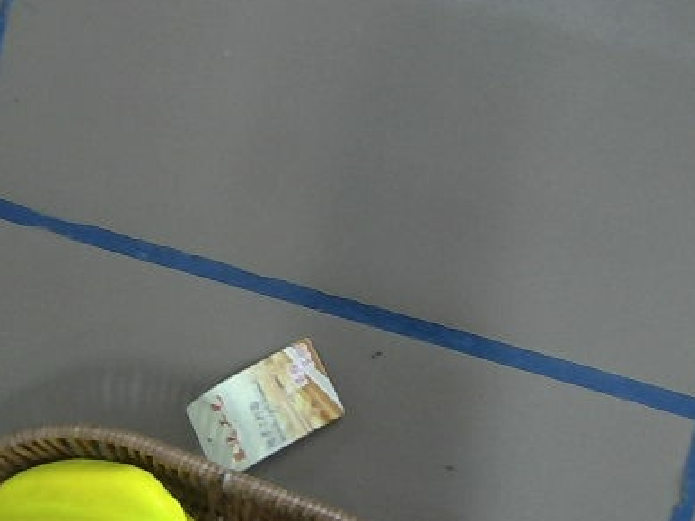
Tell me how far into the scene pixel 509,509 sits, measured from the camera. Tell me briefly. Maybe 399 millimeters.
From the camera, how far is pixel 431,105? Answer in a sentence. I'd estimate 405 millimeters.
Give me the range from the camera to pixel 559,207. Tell me briefly. About 394 millimeters from the camera.
What is the distance between pixel 509,509 and pixel 431,105, measured point to point? Tell me briefly. Somewhere around 198 millimeters.
Camera-to-pixel 214,6 range? Answer in a sentence. That's 425 millimeters.
Distance between pixel 559,207 and pixel 96,137 please
Tell me briefly. Somewhere around 239 millimeters.
